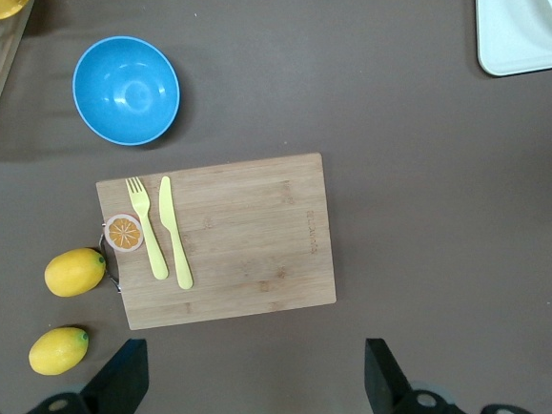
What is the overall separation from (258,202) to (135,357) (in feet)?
1.360

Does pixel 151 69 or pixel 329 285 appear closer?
pixel 151 69

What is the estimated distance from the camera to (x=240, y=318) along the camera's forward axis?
1.956ft

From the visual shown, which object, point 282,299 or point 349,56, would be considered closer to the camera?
point 349,56

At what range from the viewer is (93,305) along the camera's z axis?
1.916 feet

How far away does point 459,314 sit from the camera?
609 millimetres

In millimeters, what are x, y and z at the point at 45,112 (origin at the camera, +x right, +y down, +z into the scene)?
(-328, -135, 525)

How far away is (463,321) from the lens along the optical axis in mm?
612

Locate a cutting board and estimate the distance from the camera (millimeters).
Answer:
(249, 251), 563 millimeters

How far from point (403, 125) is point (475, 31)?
0.541 feet

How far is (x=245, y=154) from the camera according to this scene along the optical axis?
54.6 cm

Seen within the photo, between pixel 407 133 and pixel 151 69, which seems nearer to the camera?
pixel 151 69

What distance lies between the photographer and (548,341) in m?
0.624

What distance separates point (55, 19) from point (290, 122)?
349 mm

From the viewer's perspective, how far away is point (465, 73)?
1.752 feet

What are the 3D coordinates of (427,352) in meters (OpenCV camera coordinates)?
(0.257, 0.247, 0.620)

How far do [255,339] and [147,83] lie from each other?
1.389ft

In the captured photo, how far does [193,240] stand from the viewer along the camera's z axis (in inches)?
21.90
